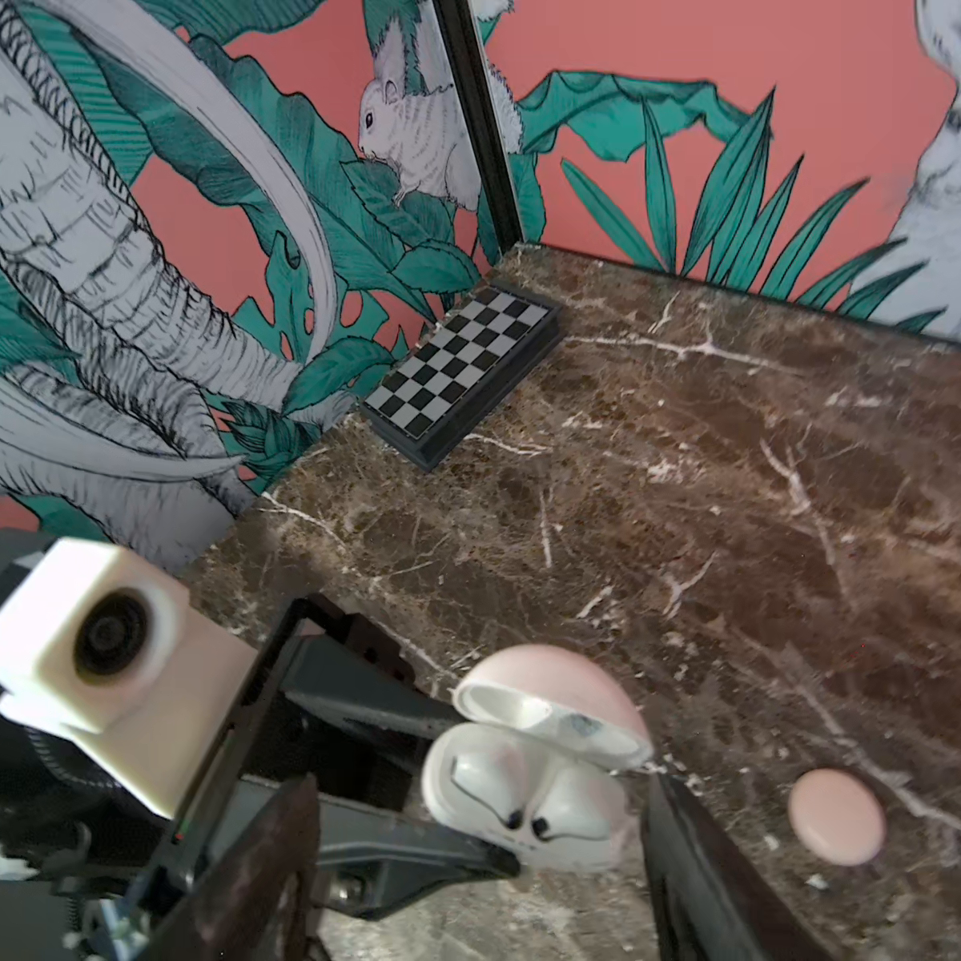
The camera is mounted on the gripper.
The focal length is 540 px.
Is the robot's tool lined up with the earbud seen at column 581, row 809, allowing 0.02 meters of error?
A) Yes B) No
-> B
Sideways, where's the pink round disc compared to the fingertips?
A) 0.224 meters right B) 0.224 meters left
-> A
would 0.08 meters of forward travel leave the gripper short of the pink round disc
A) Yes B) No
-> A
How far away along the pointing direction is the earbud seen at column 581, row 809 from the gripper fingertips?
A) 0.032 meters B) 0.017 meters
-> B
